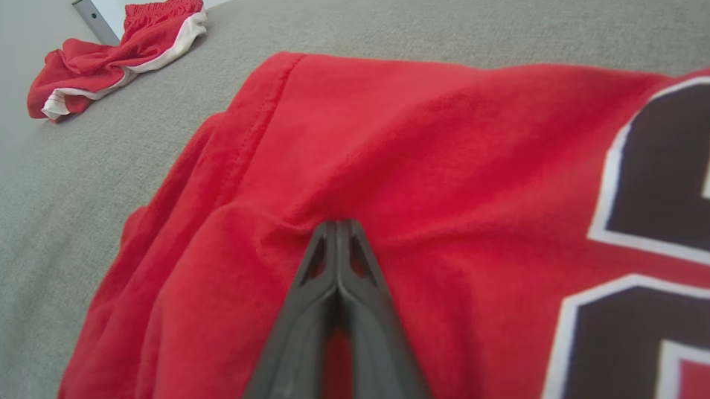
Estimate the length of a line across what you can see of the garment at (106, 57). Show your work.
Physical size ≈ 19.8 cm
Edges: (27, 102), (203, 4)
Size in pixels = √((203 − 27)² + (102 − 4)²) = 201 px
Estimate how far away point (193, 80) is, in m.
0.277
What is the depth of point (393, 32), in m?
0.225
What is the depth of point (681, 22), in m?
0.156
